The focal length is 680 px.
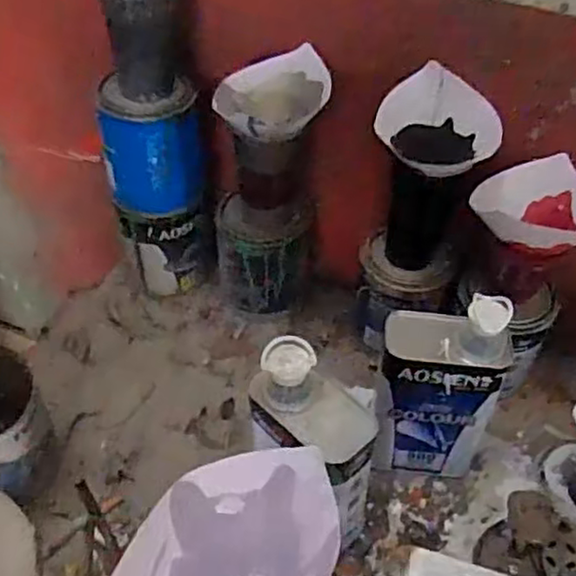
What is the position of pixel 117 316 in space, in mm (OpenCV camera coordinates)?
(-206, 35, 844)

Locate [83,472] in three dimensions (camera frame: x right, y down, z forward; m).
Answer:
(-0.208, 0.190, 0.706)

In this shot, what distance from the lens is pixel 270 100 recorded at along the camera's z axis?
0.706 metres

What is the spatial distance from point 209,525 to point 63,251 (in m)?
0.967

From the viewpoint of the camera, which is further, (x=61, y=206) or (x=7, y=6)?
(x=61, y=206)

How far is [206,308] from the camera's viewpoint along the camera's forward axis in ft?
2.855

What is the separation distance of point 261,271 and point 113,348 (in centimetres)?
19.6

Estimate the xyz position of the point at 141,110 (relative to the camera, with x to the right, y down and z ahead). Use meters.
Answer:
(-0.152, -0.184, 0.736)

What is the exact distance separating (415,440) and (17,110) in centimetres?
77.9

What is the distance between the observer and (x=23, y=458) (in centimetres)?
64.3

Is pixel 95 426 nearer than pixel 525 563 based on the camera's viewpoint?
No

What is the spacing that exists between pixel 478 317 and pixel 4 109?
80.6 cm

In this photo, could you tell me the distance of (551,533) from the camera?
0.473 metres

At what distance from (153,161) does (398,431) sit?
39.1 centimetres

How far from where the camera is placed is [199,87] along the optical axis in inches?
29.47

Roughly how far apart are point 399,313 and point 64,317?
0.443 metres

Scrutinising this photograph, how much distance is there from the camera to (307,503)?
39.0 centimetres

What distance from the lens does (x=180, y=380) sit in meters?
0.787

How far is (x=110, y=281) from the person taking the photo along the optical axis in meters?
0.889

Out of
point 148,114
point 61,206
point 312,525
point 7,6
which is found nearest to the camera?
point 312,525

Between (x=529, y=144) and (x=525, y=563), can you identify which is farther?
(x=529, y=144)

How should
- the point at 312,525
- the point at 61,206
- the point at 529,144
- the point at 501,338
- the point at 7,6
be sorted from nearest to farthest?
the point at 312,525 → the point at 501,338 → the point at 529,144 → the point at 7,6 → the point at 61,206

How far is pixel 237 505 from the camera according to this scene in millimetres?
407
